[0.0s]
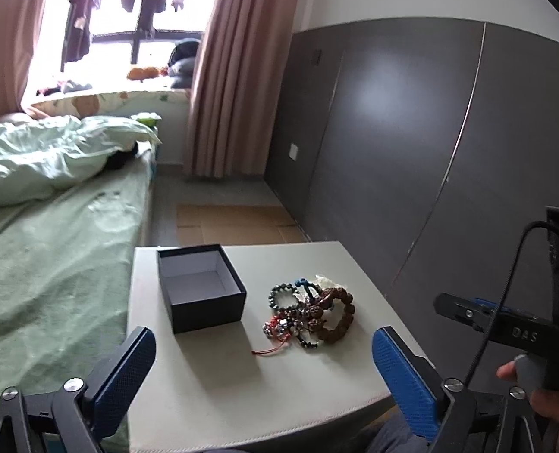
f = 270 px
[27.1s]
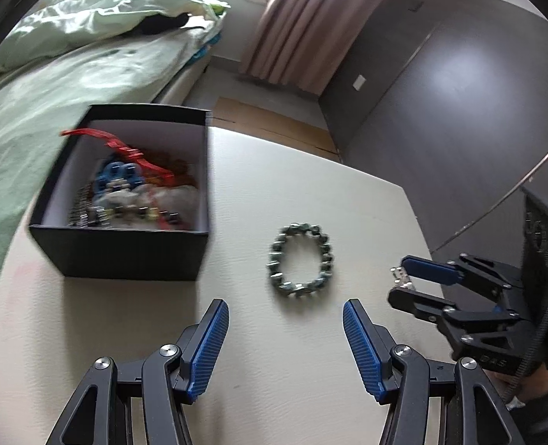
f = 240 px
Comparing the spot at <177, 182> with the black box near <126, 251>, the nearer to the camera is the black box near <126, 251>.
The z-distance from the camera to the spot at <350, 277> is 21 cm.
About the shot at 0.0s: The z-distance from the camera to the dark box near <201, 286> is 40 cm.
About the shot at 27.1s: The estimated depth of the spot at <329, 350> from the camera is 16 cm.
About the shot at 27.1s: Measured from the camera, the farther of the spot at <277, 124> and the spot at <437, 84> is the spot at <277, 124>.
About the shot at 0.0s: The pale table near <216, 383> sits 27 cm from the camera.
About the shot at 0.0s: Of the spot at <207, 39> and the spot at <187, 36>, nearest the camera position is the spot at <207, 39>.
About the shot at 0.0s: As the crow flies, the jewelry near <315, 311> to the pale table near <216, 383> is 17 cm.
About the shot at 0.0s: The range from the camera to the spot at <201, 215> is 146 cm.
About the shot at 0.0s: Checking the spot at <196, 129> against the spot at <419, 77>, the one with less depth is the spot at <419, 77>.
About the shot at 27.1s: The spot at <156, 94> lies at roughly 46 cm from the camera.
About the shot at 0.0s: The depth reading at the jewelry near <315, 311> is 37 cm.
